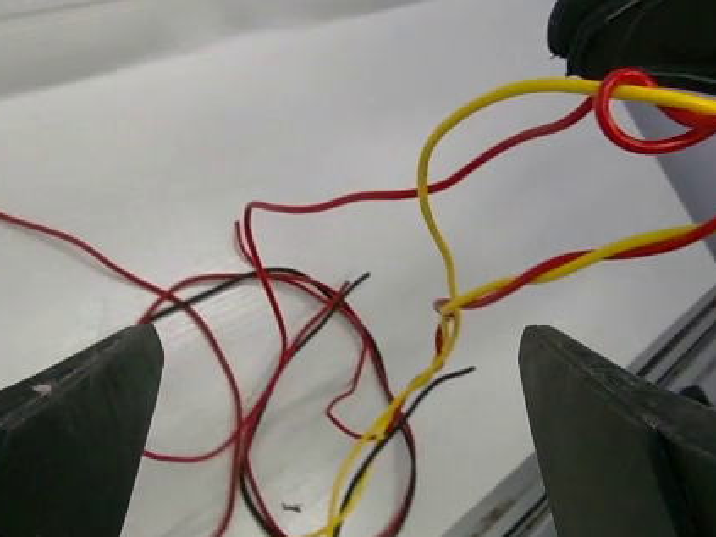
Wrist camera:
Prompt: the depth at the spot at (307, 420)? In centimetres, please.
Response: About 40.1 centimetres

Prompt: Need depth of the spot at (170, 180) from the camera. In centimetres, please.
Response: About 40.7 centimetres

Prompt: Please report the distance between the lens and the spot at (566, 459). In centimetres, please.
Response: About 12.0 centimetres

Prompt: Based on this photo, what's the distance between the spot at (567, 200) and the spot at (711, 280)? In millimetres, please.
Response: About 205 millimetres

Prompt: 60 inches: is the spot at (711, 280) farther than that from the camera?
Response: No

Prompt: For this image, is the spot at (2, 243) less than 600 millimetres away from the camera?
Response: Yes

